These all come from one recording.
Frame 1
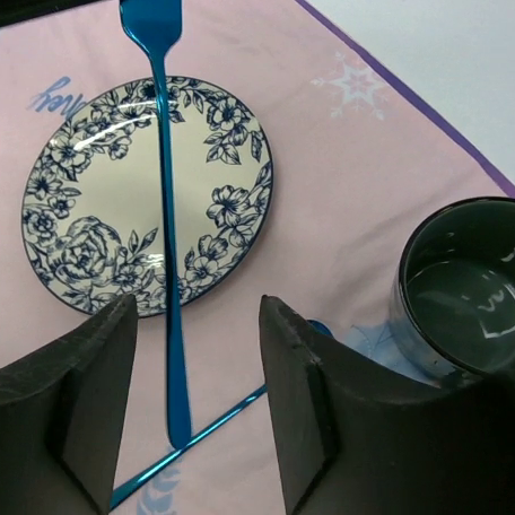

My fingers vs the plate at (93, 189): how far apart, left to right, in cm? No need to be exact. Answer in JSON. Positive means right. {"right_cm": -9}
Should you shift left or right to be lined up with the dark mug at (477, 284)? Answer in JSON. {"answer": "right"}
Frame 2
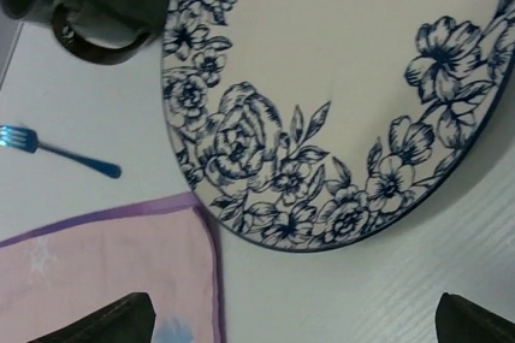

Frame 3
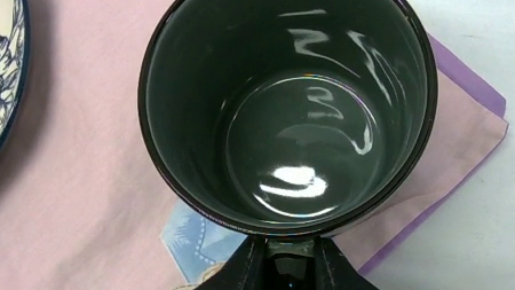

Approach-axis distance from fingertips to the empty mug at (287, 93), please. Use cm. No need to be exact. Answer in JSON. {"answer_cm": 6}
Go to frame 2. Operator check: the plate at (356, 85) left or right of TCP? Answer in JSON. {"answer": "right"}
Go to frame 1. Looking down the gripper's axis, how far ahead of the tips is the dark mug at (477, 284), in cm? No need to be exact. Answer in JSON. {"answer_cm": 8}
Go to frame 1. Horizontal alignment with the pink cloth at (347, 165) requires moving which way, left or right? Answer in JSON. {"answer": "right"}
